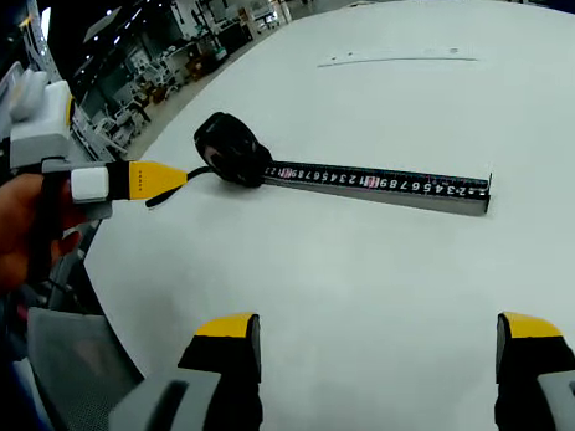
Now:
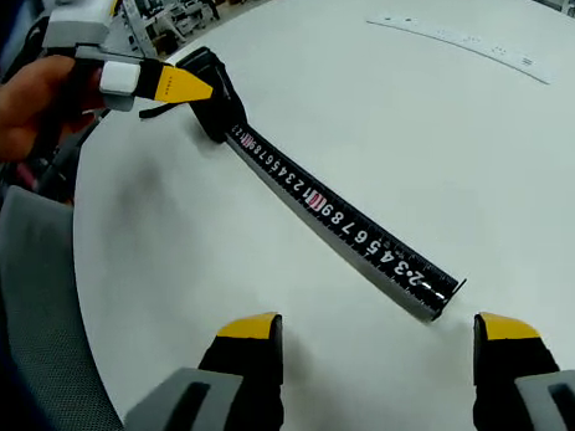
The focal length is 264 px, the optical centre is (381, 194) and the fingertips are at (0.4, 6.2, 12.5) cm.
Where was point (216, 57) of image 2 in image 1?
[234, 117]
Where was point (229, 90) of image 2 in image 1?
[254, 142]
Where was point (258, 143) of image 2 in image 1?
[299, 169]
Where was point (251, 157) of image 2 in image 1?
[299, 180]
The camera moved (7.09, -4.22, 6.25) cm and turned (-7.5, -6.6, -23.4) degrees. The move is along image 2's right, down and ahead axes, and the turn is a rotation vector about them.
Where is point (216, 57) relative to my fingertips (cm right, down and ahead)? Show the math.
Match in image 1: (234, 117)
Lens distortion: too large to triangulate
Depth by eye ≈ 18.3 cm
Right of the camera ≈ -15.1 cm
Down from the camera ≈ -12.5 cm
Offset = (right, down, depth) - fingertips = (-15.1, -12.5, 18.3) - (0.4, 6.2, 12.5) = (-15.5, -18.7, 5.8) cm
Is that point where the fingertips would close? no
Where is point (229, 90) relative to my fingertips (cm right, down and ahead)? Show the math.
Match in image 1: (254, 142)
Lens distortion: too large to triangulate
Depth by eye ≈ 19.8 cm
Right of the camera ≈ -13.9 cm
Down from the camera ≈ -9.5 cm
Offset = (right, down, depth) - fingertips = (-13.9, -9.5, 19.8) - (0.4, 6.2, 12.5) = (-14.3, -15.7, 7.3) cm
Is that point where the fingertips would close? no
